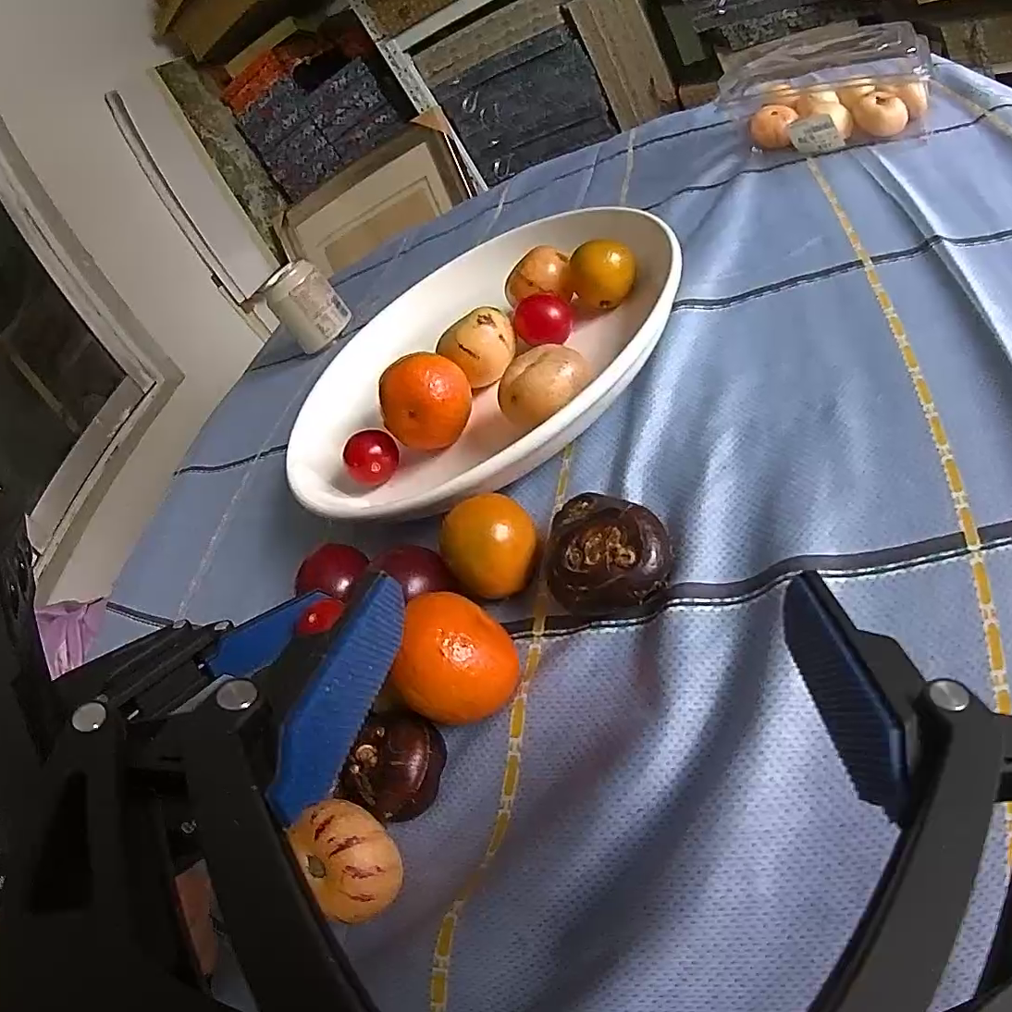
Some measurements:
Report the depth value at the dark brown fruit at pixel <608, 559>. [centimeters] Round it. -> It's 18 centimeters away.
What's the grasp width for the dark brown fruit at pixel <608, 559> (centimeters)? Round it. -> It measures about 4 centimeters.
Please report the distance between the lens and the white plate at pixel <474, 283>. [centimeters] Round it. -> I'd say 40 centimeters.
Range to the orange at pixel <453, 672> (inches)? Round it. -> I'd say 6 inches.
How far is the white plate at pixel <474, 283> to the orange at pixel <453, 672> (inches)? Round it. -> approx 12 inches
